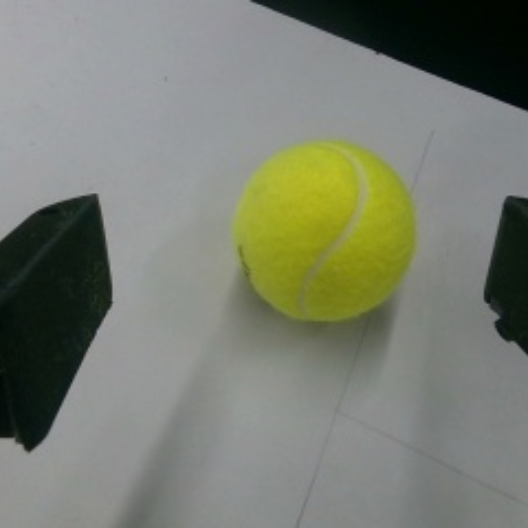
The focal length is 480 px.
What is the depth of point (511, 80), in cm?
75.6
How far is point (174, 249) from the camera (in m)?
0.20
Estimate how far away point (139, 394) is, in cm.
16.6
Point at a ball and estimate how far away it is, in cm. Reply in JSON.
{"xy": [324, 232], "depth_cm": 14.8}
